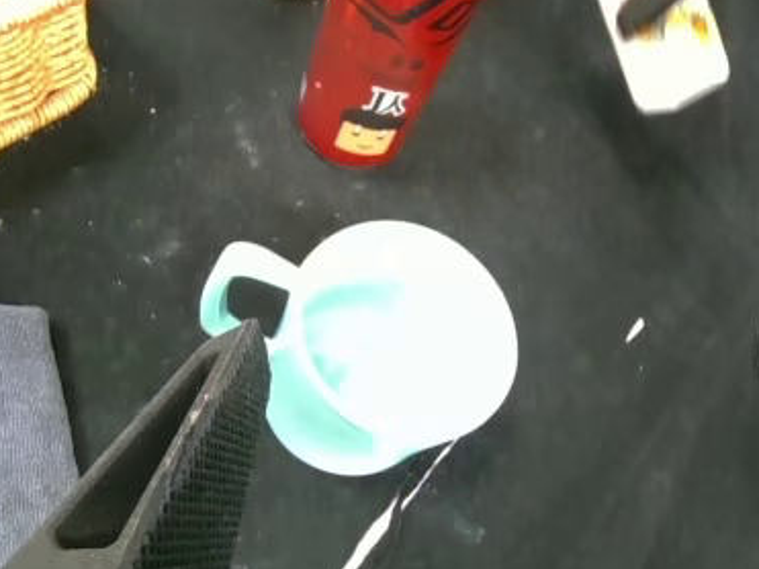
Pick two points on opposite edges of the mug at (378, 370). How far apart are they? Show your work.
Real span ≈ 7.5 cm
Edge pixels: (323, 240), (414, 452)
Apparent span = √((414 − 323)² + (452 − 240)²) = 231 px
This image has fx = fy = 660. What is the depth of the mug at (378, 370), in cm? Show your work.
Depth = focal length × real span / apparent span = 660 × 7.5 / 231 = 21.4 cm
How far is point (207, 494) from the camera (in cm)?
9.1
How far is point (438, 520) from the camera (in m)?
0.301
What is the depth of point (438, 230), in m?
0.356
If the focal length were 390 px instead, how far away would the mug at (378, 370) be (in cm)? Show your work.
Depth = focal length × real span / apparent span = 390 × 7.5 / 231 = 12.7 cm
